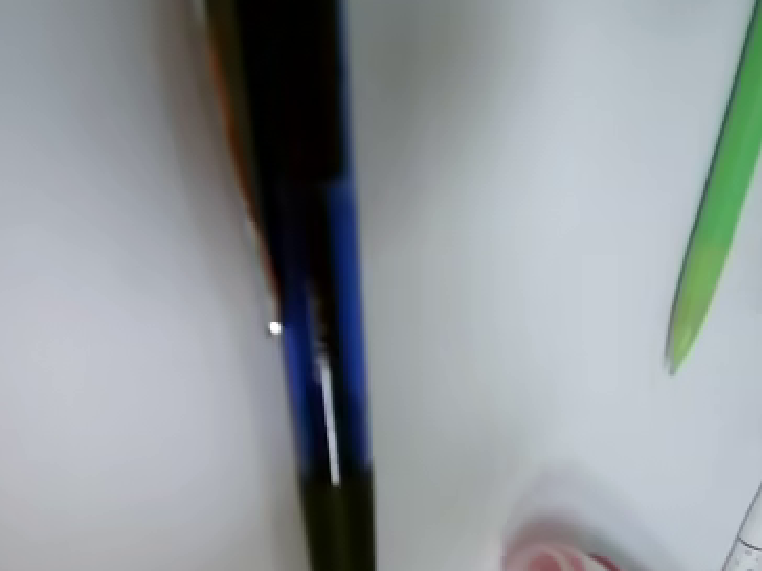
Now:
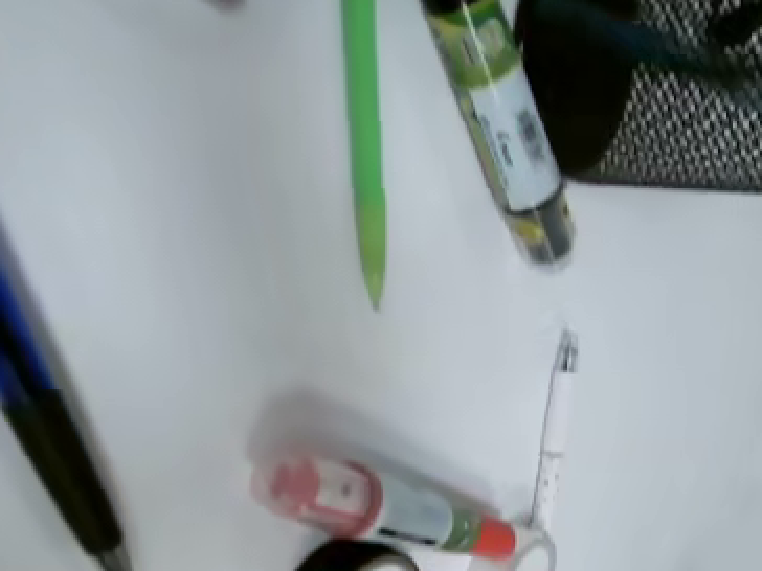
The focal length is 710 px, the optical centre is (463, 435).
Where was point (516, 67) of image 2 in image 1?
out of view
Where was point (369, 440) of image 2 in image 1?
[607, 523]
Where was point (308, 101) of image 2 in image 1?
[694, 107]
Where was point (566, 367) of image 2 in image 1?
out of view
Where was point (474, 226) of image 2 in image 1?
out of view
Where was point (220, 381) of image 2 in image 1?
[504, 450]
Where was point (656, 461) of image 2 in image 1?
out of view
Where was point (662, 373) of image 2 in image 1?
out of view
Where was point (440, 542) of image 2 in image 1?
out of view
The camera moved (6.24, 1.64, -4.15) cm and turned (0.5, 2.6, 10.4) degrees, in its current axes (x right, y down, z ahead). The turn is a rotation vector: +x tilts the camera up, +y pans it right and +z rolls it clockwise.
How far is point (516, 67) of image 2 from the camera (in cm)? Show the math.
Match in image 1: out of view, so can't triangulate
Depth by eye ~ 20.1 cm
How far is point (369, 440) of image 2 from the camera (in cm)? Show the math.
Match in image 1: (607, 523)
Lens distortion: small
With the camera's turn undone = (607, 523) rotated by (-0.5, -2.6, -10.4) degrees = (588, 504)
Shift in x = 588 - 369 = 219 px
Pixels from centre = 588 - 463 = 125 px
Depth = (focal length * move right - pixels from centre * move ahead) / shift = (710 * 6.24 - 125 * (-4.15)) / 219 = (4430.4 - (-518.75)) / 219 = 4949.15 / 219 = 22.6 cm
